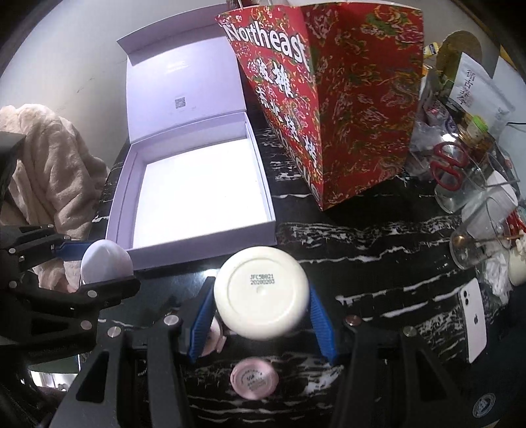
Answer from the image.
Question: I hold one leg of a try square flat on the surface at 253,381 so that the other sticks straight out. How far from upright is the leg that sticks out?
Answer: 2°.

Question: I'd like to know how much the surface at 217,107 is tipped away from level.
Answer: 47°.

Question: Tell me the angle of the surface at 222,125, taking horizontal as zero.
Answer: 89°.

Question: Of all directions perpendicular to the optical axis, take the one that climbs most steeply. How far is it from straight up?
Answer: 59°.

